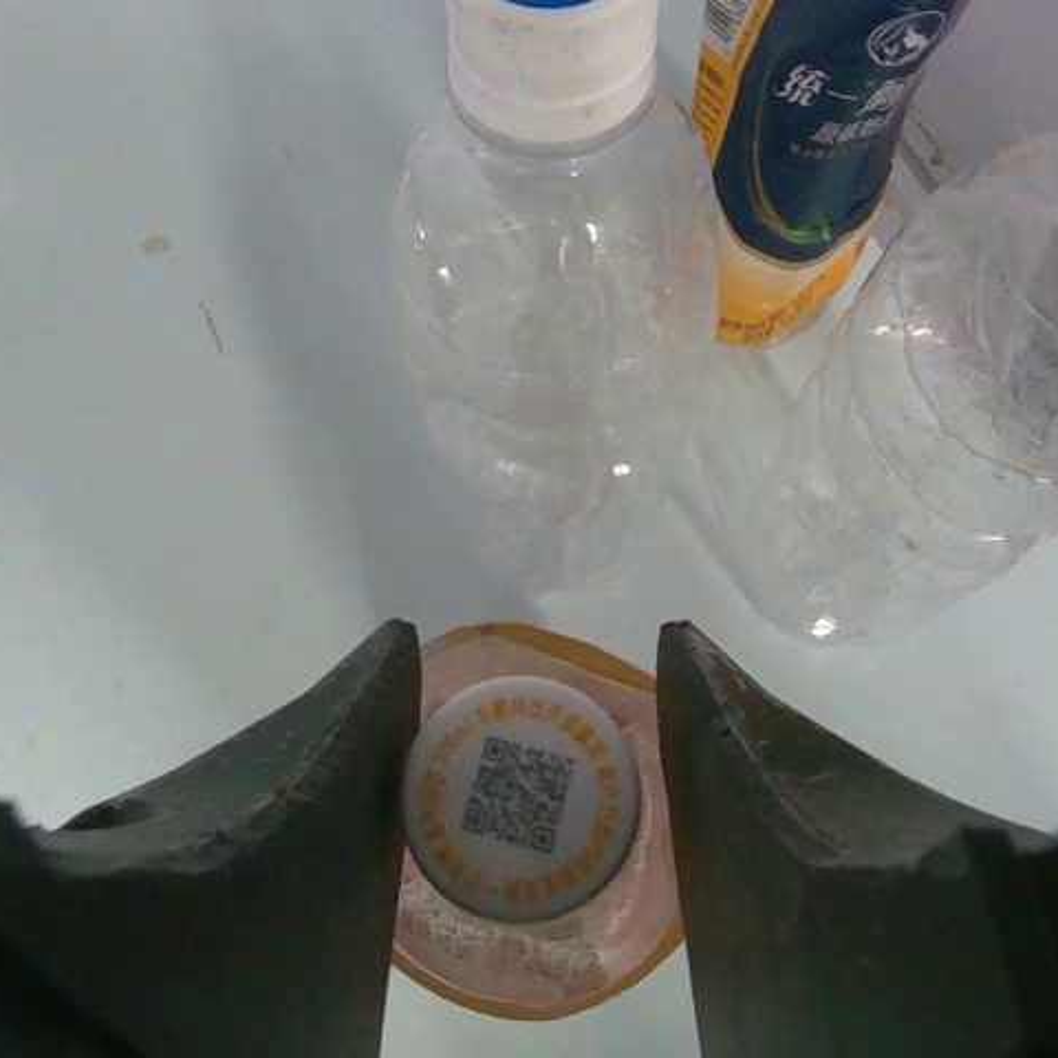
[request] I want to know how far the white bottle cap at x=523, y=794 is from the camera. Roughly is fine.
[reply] approximately 4 inches
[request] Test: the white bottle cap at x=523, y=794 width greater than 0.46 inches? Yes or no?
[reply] yes
